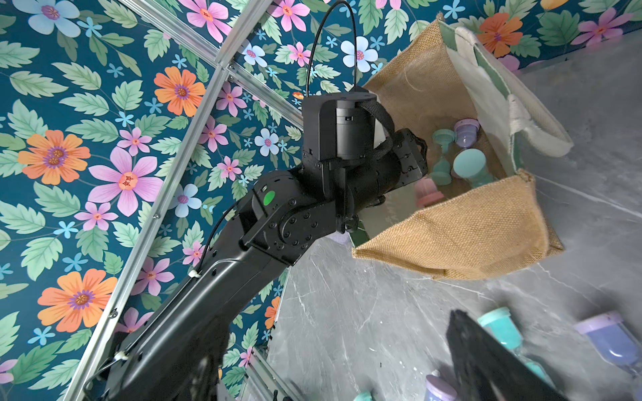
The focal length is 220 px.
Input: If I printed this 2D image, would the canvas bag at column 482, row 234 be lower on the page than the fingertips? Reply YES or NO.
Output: NO
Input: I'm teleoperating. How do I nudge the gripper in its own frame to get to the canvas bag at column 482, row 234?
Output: 6.6 in to the right, then 2.4 in down, then 5.7 in forward
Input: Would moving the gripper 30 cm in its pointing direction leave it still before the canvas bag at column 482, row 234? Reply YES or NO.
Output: NO
